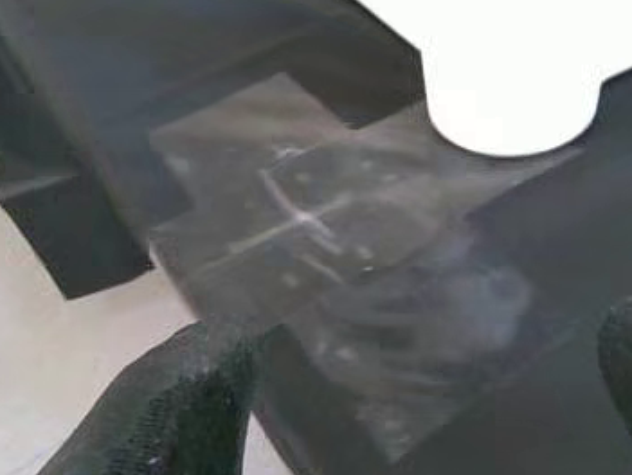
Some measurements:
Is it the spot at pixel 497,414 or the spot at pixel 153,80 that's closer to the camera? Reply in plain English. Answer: The spot at pixel 497,414, it seems.
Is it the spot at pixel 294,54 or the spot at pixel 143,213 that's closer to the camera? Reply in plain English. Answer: The spot at pixel 143,213, it seems.
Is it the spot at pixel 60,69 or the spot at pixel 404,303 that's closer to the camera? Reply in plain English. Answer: The spot at pixel 404,303, it seems.
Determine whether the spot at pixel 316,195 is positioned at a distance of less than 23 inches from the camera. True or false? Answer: true
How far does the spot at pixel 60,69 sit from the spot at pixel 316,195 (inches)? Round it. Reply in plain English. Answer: That's roughly 6 inches.
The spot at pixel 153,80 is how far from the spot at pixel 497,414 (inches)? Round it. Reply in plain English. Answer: ~8 inches
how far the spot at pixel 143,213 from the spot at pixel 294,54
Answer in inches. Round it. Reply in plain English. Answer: 4 inches or so.
